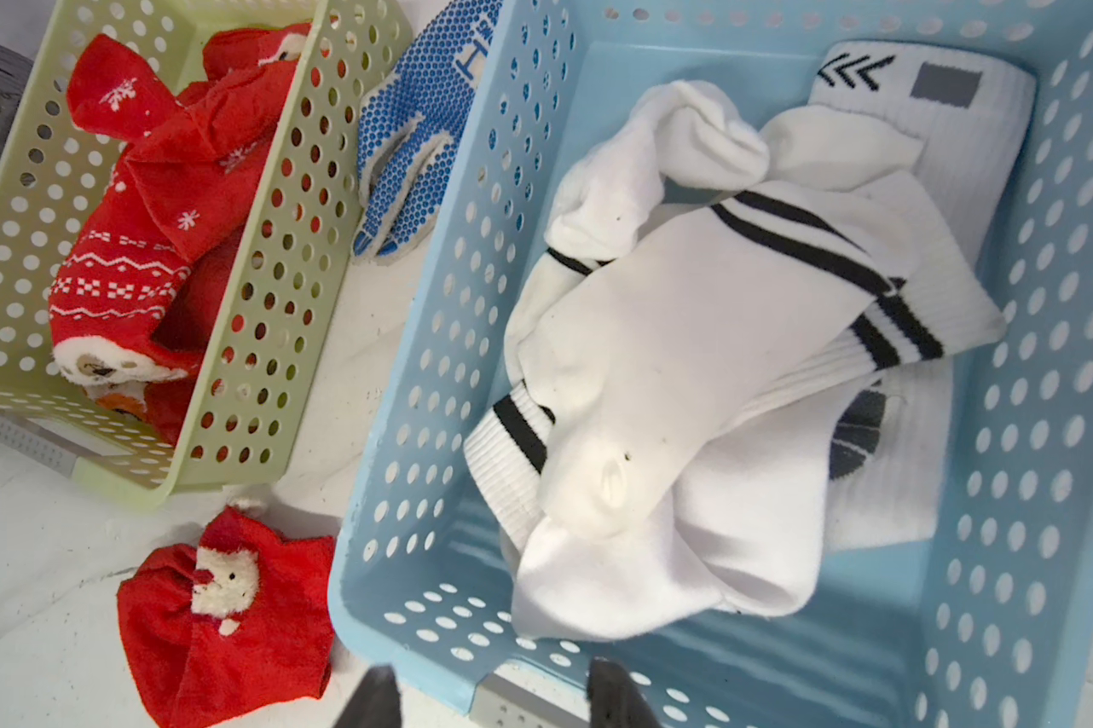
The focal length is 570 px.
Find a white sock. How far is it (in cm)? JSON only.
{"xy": [660, 346], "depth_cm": 19.9}
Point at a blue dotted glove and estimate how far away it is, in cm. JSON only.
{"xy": [415, 112], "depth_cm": 32.9}
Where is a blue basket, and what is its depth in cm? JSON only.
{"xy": [881, 715], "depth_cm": 21.7}
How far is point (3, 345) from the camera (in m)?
0.357
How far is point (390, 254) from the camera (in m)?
0.327
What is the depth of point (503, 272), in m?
0.274
